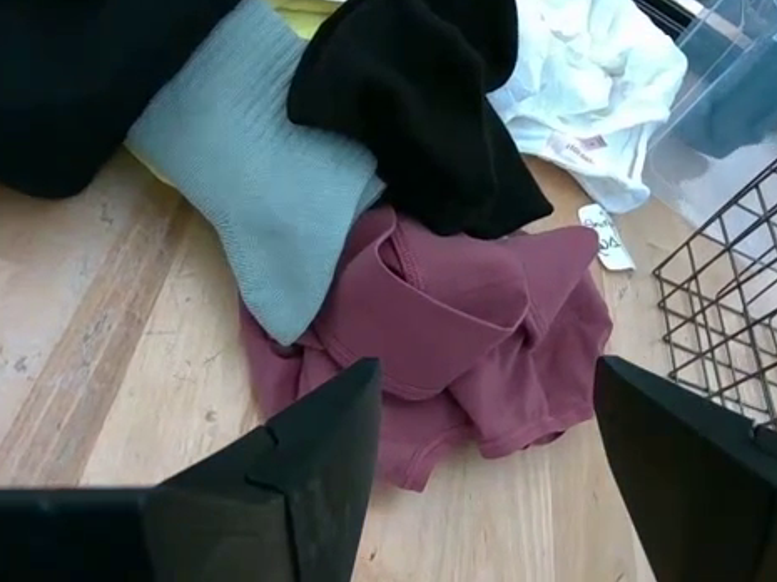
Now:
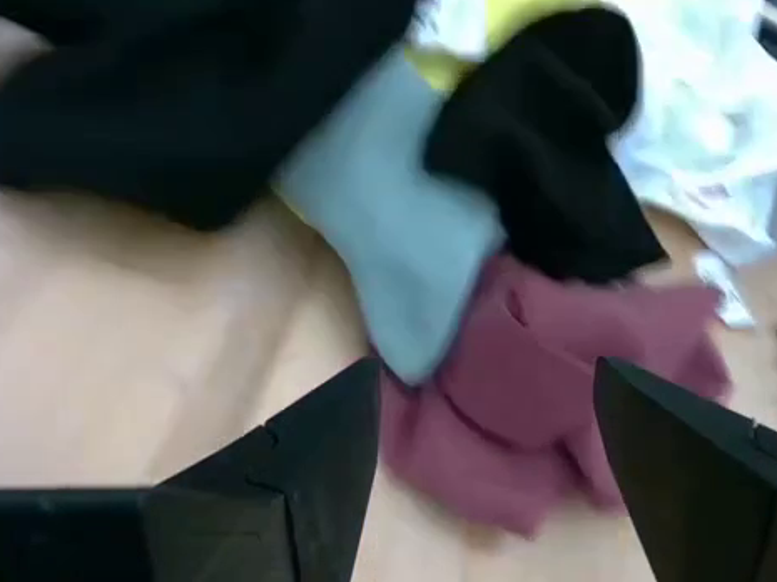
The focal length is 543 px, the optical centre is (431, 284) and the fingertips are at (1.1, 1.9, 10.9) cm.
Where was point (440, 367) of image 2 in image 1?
[314, 323]
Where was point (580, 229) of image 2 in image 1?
[463, 183]
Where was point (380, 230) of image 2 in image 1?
[246, 186]
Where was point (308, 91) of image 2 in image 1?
[148, 31]
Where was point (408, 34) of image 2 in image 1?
out of view
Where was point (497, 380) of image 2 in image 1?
[377, 333]
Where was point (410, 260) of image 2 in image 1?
[282, 216]
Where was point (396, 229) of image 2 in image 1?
[263, 184]
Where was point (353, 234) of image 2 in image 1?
[216, 191]
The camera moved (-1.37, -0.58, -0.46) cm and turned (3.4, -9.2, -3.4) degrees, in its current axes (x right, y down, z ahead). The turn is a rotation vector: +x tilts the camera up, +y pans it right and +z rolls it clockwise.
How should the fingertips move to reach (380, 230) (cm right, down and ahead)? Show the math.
Same point in image 1: (246, 186)
Lens distortion: small
With the camera's turn undone = (246, 186) rotated by (-3.4, 9.2, 3.4) degrees = (345, 214)
Disparity in x = 345 - 380 = -35 px
Pixels from centre = 345 - 431 = -86 px
Depth = (focal length × move right - pixels from centre × move ahead) / disparity = (543 × (-1.37) - (-86) × (-0.46)) / (-35) = (-743.91 - 39.56) / (-35) = -783.47 / (-35) = 22.4 cm
Right of the camera = (x - centre x) × depth / focal length = (380 - 431) × 22.4 / 543 = -2.1 cm
Down from the camera = (y - centre y) × depth / focal length = (230 - 284) × 22.4 / 543 = -2.2 cm
From the fingertips = (right, down, depth) - fingertips = (-2.1, -2.2, 22.4) - (1.1, 1.9, 10.9) = (-3.2, -4.1, 11.5) cm
Between the fingers? no
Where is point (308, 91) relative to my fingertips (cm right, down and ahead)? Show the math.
Same point in image 1: (148, 31)
Lens distortion: small
With the camera's turn undone = (148, 31) rotated by (-3.4, 9.2, 3.4) degrees = (269, 71)
Disparity in x = 269 - 308 = -39 px
Pixels from centre = 269 - 431 = -162 px
Depth = (focal length × move right - pixels from centre × move ahead) / disparity = (543 × (-1.37) - (-162) × (-0.46)) / (-39) = (-743.91 - 74.52) / (-39) = -818.43 / (-39) = 21.0 cm
Right of the camera = (x - centre x) × depth / focal length = (308 - 431) × 21.0 / 543 = -4.8 cm
Down from the camera = (y - centre y) × depth / focal length = (91 - 284) × 21.0 / 543 = -7.5 cm
From the fingertips = (right, down, depth) - fingertips = (-4.8, -7.5, 21.0) - (1.1, 1.9, 10.9) = (-5.9, -9.4, 10.1) cm
Between the fingers? no
